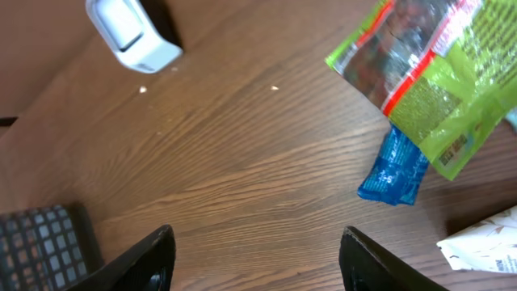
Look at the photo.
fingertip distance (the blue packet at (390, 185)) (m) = 0.236
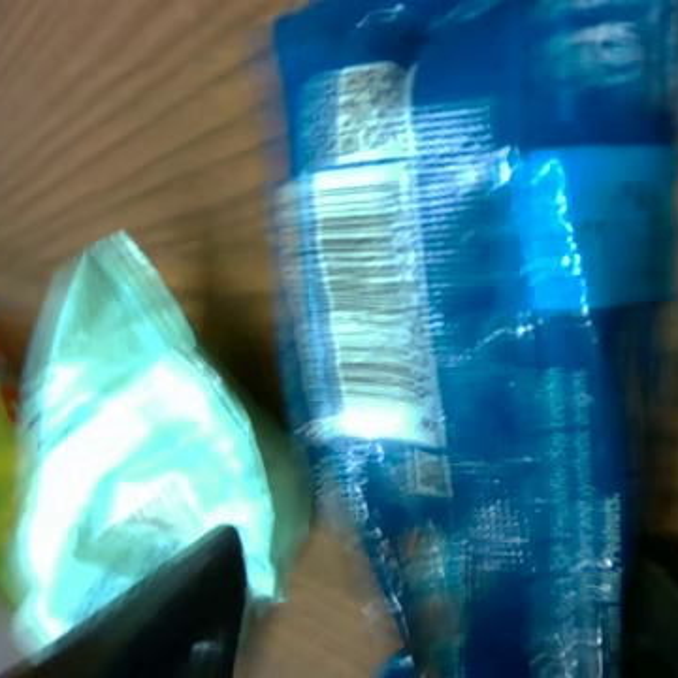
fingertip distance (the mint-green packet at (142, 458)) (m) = 0.062
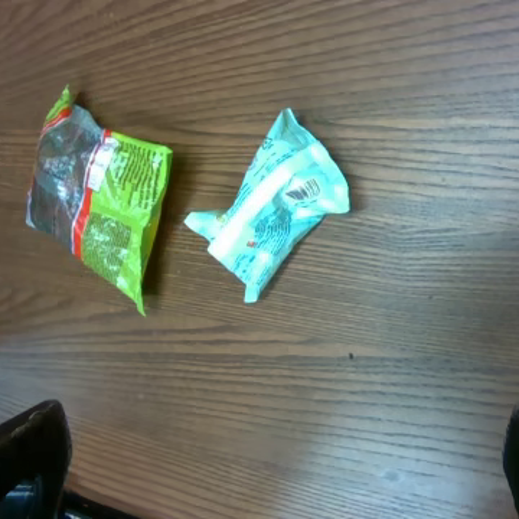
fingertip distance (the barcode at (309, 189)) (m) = 0.237
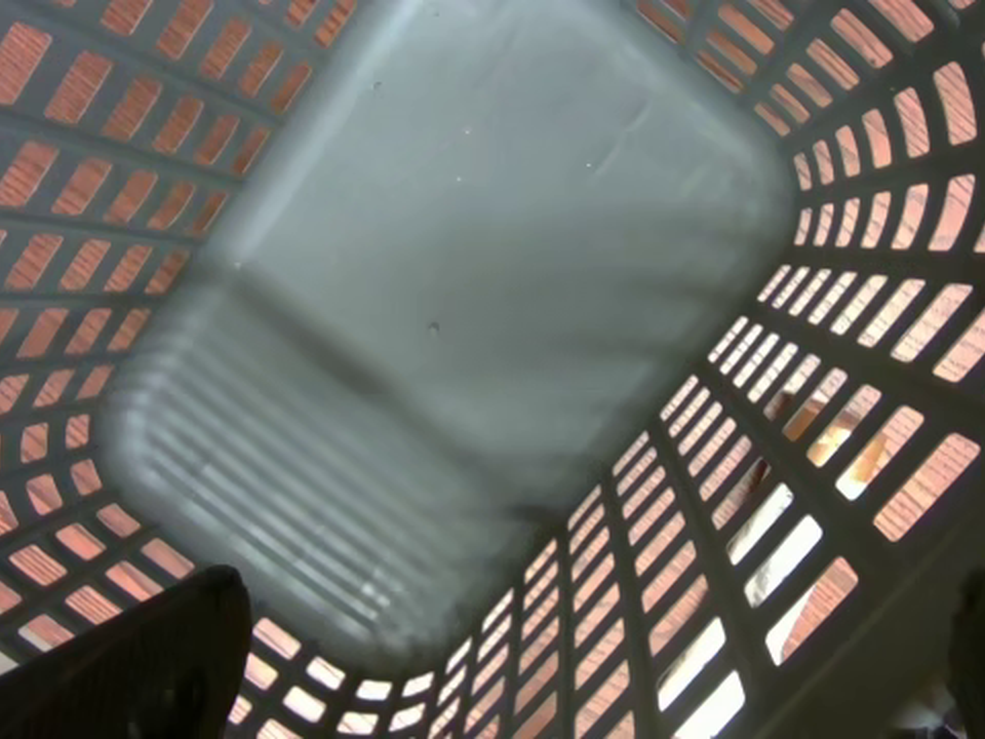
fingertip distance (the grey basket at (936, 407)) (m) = 0.106
